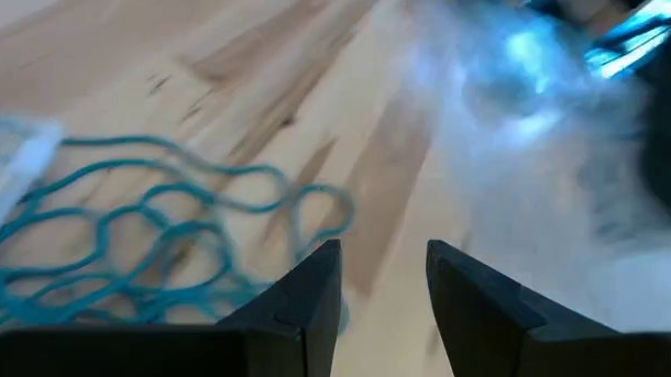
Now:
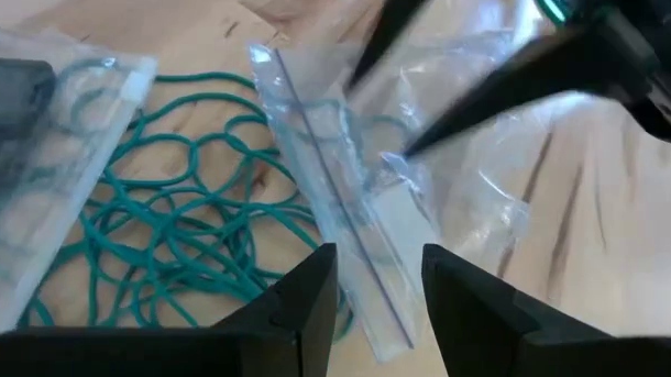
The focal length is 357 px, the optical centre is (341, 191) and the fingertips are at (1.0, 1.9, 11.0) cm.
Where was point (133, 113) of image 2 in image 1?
[28, 184]
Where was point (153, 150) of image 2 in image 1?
[51, 227]
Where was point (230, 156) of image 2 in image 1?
[146, 232]
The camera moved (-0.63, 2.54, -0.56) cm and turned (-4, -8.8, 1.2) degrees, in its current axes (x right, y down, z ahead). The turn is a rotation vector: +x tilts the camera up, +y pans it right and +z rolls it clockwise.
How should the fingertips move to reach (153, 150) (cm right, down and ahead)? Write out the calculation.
Match in image 1: (51, 227)
Lens distortion: small
Without the rotation = (51, 227) rotated by (4, 8.8, -1.2) degrees = (134, 204)
Disparity in y = 204 - 150 = 54 px
Pixels from centre = 204 - 191 = 13 px
Depth = (focal length · move down - pixels from centre · move ahead) / disparity = (357 · 2.54 - 13 · (-0.56)) / 54 = (906.78 - (-7.28)) / 54 = 914.06 / 54 = 16.9 cm
Right of the camera = (x - centre x) · depth / focal length = (153 - 341) · 16.9 / 357 = -8.9 cm
Down from the camera = (y - centre y) · depth / focal length = (150 - 191) · 16.9 / 357 = -1.9 cm
From the fingertips = (right, down, depth) - fingertips = (-8.9, -1.9, 16.9) - (1.0, 1.9, 11.0) = (-9.9, -3.8, 5.9) cm
Between the fingers? no
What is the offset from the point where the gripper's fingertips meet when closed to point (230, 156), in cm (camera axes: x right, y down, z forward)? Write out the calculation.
Match in image 1: (146, 232)
Lens distortion: small
Without the rotation = (146, 232) rotated by (4, 8.8, -1.2) degrees = (214, 208)
Disparity in y = 208 - 156 = 52 px
Pixels from centre = 208 - 191 = 17 px
Depth = (focal length · move down - pixels from centre · move ahead) / disparity = (357 · 2.54 - 17 · (-0.56)) / 52 = (906.78 - (-9.52)) / 52 = 916.3 / 52 = 17.6 cm
Right of the camera = (x - centre x) · depth / focal length = (230 - 341) · 17.6 / 357 = -5.5 cm
Down from the camera = (y - centre y) · depth / focal length = (156 - 191) · 17.6 / 357 = -1.7 cm
From the fingertips = (right, down, depth) - fingertips = (-5.5, -1.7, 17.6) - (1.0, 1.9, 11.0) = (-6.5, -3.6, 6.6) cm
Between the fingers? no
